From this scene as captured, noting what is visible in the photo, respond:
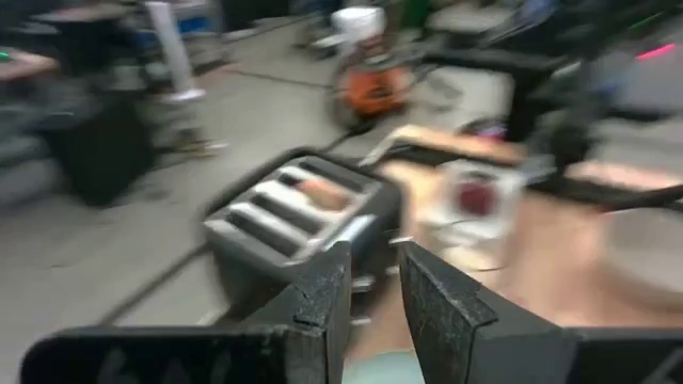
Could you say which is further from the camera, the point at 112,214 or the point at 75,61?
the point at 75,61

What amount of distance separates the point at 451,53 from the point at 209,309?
4.576ft

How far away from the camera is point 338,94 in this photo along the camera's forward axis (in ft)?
10.04

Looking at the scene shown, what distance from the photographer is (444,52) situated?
1.07 meters

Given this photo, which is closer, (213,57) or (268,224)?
(268,224)

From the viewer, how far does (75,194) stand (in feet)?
7.02

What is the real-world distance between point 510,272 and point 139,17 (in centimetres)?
346.9

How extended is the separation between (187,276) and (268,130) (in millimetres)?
1514

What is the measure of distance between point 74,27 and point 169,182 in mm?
1303

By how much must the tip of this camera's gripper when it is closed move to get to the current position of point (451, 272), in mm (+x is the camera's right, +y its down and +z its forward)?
(15, -1, -27)

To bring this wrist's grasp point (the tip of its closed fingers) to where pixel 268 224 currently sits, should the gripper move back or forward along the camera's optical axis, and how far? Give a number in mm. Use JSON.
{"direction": "forward", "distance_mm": 331}

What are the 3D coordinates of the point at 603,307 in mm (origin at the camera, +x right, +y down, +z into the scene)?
(371, 161, 491)

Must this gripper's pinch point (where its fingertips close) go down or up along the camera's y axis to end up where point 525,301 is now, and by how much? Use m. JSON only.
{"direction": "down", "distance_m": 0.138}

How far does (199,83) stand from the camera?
12.777 ft

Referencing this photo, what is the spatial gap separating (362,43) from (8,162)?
8.731ft

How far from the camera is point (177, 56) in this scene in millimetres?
3221

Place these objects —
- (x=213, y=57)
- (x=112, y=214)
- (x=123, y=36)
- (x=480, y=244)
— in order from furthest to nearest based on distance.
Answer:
(x=213, y=57) → (x=123, y=36) → (x=112, y=214) → (x=480, y=244)

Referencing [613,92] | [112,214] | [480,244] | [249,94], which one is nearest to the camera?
[480,244]

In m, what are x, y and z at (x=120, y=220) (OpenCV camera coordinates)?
(-1.335, 0.148, 2.040)

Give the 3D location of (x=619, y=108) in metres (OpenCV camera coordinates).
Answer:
(0.680, -0.216, 0.846)

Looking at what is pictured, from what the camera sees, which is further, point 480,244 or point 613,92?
point 613,92

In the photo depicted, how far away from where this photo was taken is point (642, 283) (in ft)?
1.54

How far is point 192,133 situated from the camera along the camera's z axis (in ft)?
9.44

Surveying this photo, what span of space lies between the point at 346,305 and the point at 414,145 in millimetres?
813

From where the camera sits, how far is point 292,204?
0.47 metres

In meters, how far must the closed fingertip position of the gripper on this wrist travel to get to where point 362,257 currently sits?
0.30

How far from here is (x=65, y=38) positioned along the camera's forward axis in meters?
2.46
